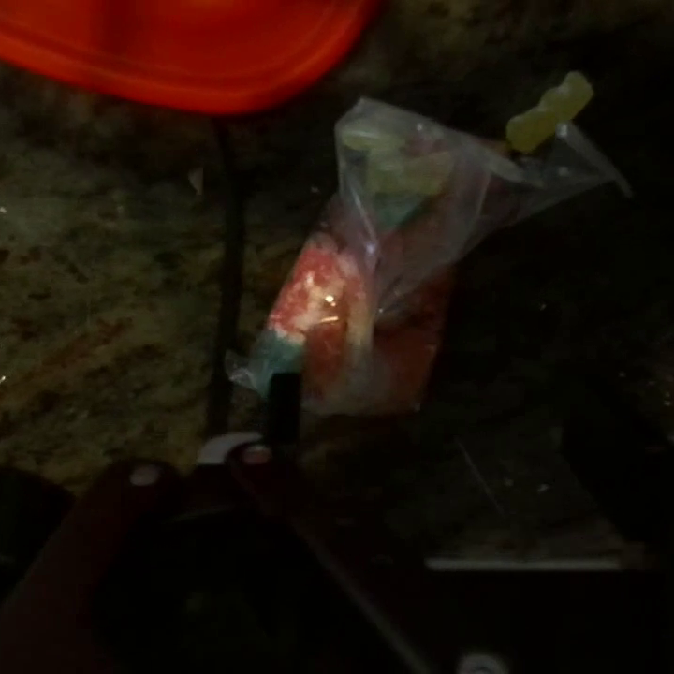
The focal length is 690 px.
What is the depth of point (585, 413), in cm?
15.7
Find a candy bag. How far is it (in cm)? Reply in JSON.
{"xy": [435, 188], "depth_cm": 20.2}
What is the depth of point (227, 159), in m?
0.215
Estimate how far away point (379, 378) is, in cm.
24.1
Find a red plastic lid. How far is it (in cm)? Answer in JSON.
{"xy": [214, 57], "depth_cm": 18.5}
